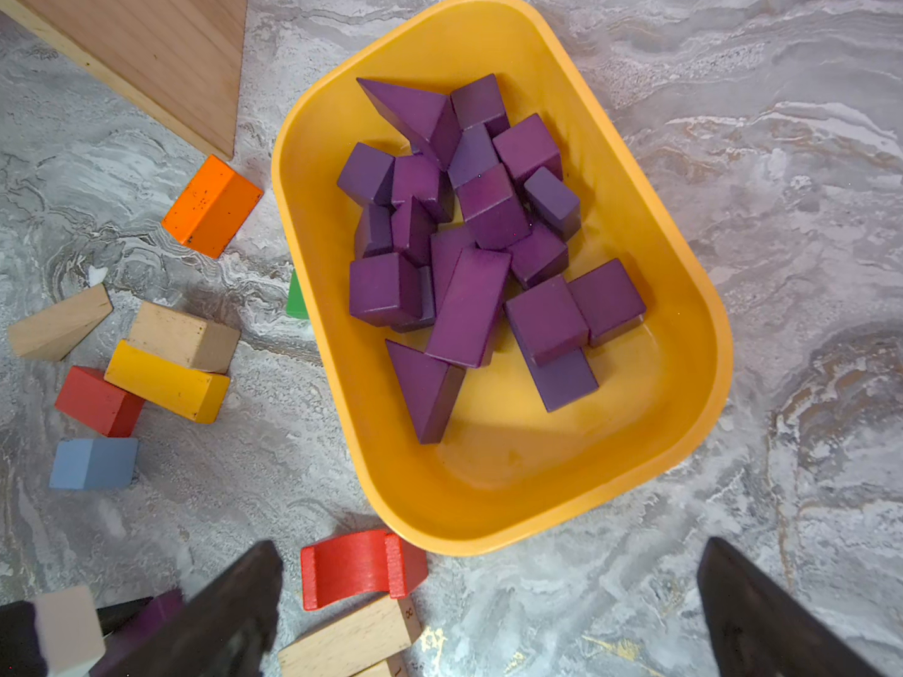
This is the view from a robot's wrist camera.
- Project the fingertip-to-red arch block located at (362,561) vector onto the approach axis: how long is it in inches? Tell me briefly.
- 3.5 inches along the approach axis.
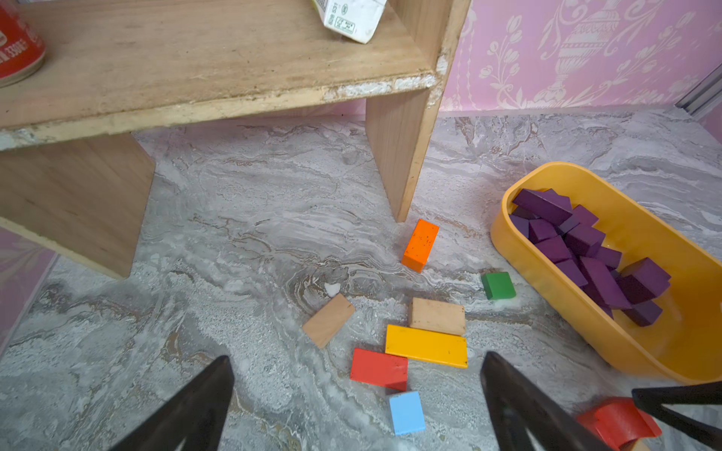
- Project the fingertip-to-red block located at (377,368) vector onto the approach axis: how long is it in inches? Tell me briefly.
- 4.5 inches along the approach axis.
